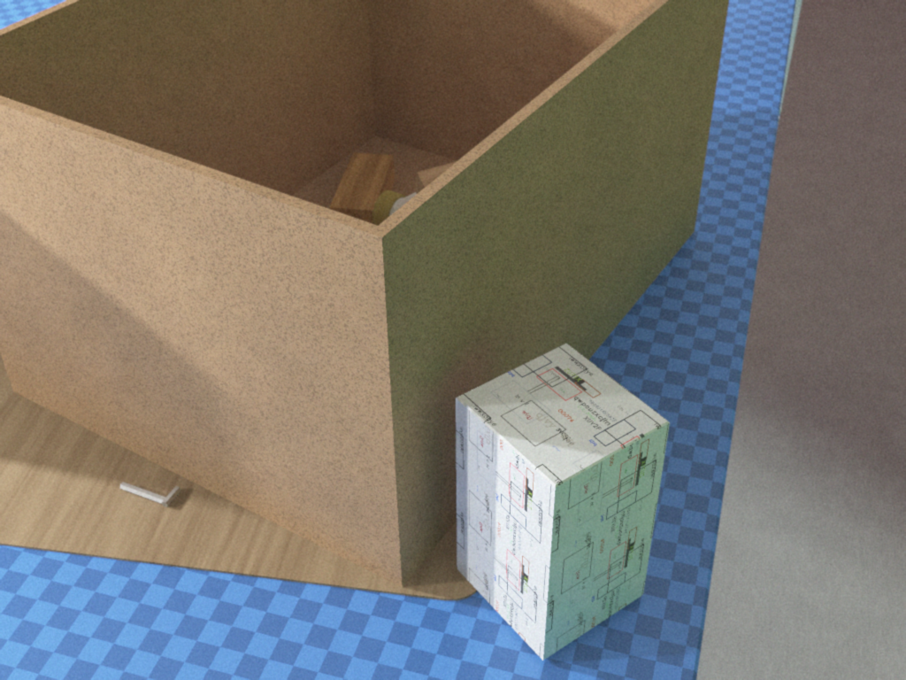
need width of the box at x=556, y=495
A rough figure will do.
Just about 99 mm.

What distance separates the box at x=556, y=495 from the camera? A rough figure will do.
Depth: 477 mm.

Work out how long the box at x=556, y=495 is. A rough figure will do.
Estimated 150 mm.

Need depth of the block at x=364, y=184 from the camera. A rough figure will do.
About 858 mm from the camera.

